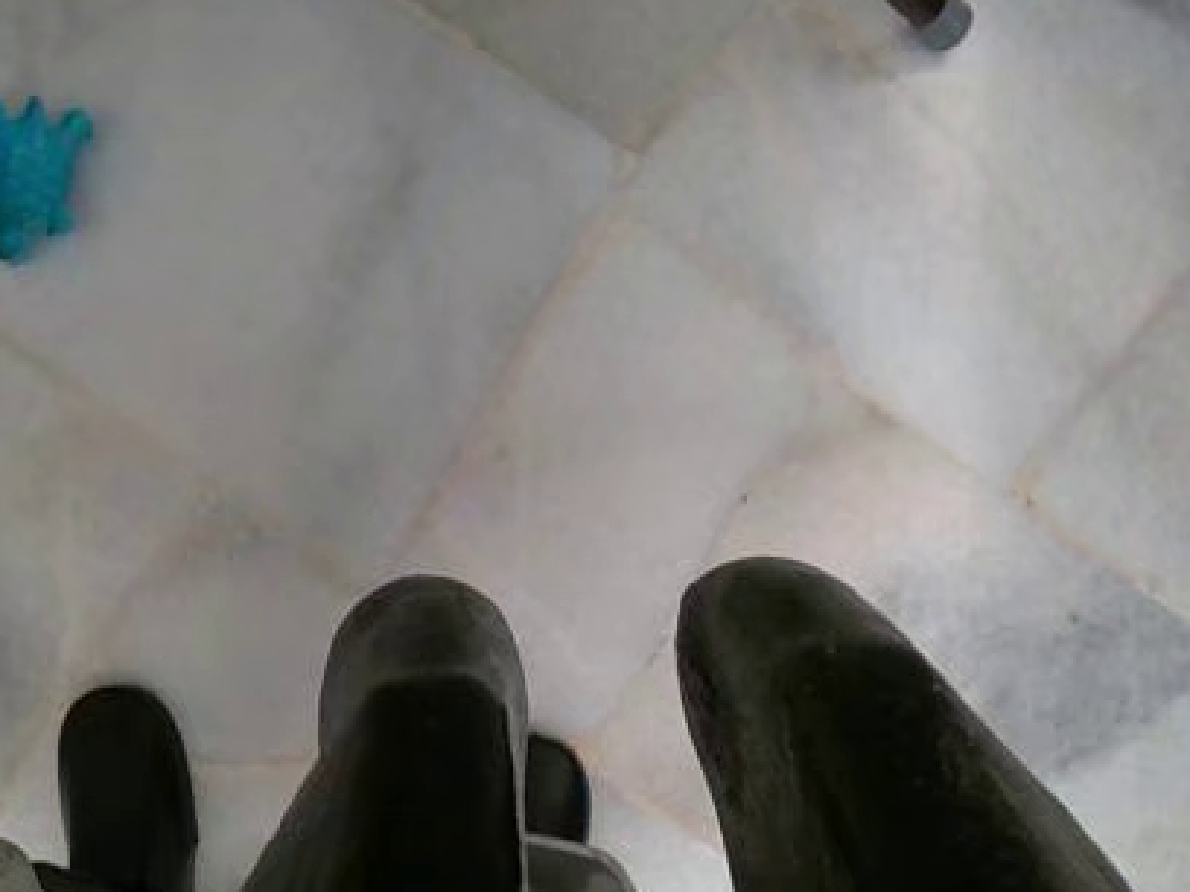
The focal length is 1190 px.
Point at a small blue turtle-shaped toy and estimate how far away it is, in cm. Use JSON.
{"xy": [30, 155], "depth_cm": 65.8}
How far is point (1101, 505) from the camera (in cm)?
64.7
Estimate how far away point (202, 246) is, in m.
0.67
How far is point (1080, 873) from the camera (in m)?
0.06
